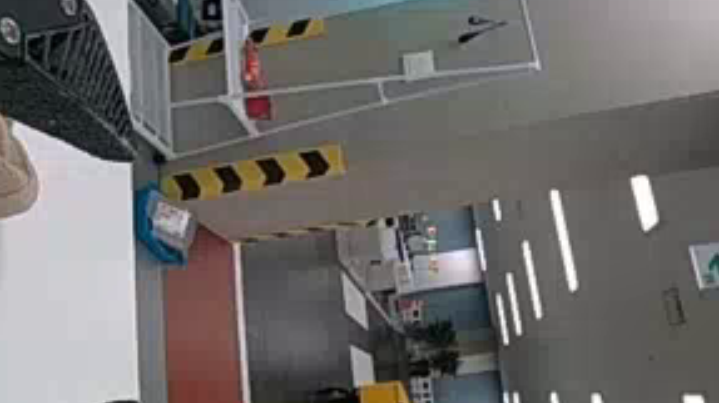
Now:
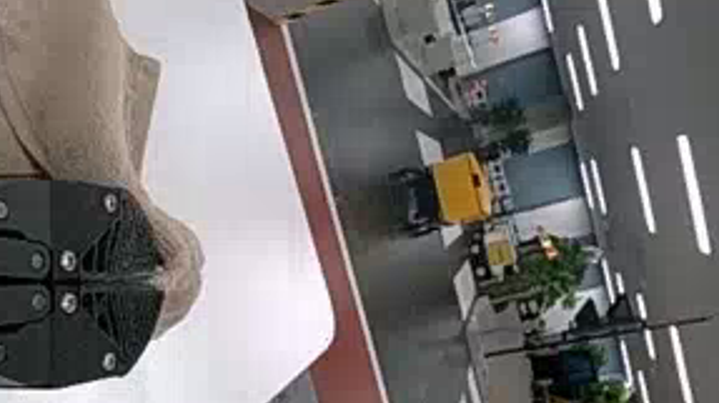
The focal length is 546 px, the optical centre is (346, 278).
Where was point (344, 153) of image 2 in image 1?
[272, 367]
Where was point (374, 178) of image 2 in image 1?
[298, 394]
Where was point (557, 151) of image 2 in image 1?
[483, 376]
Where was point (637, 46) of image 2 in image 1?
[556, 305]
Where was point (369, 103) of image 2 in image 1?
[308, 318]
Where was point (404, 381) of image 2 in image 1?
out of view
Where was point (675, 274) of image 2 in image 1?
out of view
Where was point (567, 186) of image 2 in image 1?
out of view
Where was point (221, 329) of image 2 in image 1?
out of view
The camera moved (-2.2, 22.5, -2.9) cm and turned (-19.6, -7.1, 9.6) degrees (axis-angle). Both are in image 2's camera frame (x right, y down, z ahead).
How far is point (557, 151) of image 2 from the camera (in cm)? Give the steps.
In image 1: (483, 376)
Lens distortion: small
With the camera's turn undone = (483, 376) rotated by (19.6, 7.1, -9.6) degrees = (558, 157)
Shift in y = 157 - 151 = 6 px, too small to triangulate
Depth ≈ 1266.5 cm
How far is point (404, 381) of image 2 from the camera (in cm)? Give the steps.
In image 1: out of view, so can't triangulate
Depth ≈ 372.7 cm
